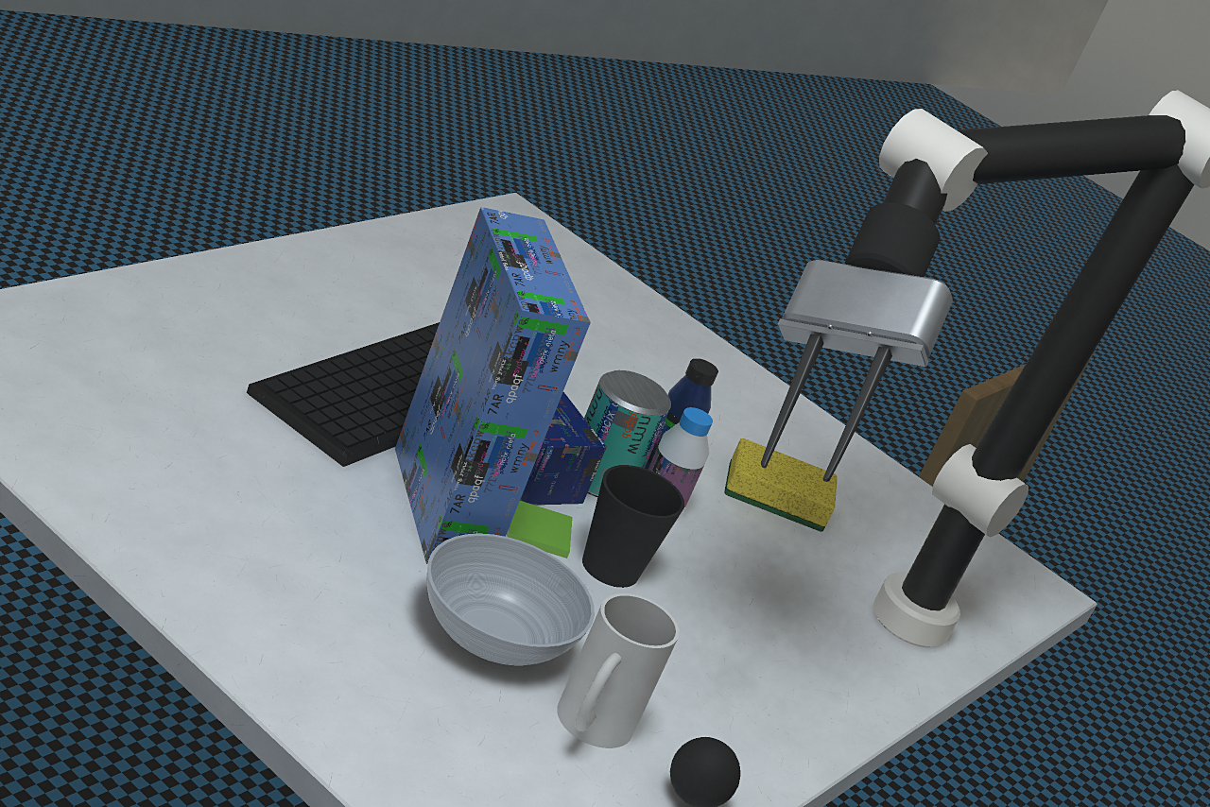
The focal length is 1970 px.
Depth estimate for the box seen at 490,380, please. (in meters)
1.66 m or so.
Depth estimate for the mug seen at 617,670, please. (in meters)
Estimated at 1.57 m.
depth check: the sponge seen at 781,486 beyond the bowl seen at 507,599? Reply YES or NO.
YES
what depth is point 603,215 at
(in meters)
I'd say 4.73 m.
farther from camera: point 682,80 than point 363,295? Reply YES or NO.
YES
How much distance separates the camera from point 351,547 in meters?
1.72 m from the camera.
How far away does point 958,8 sit from the point where this was shot in meters?
Around 6.40 m.
What's the camera's distance to point 1114,282 in meters?
1.75 m or so.
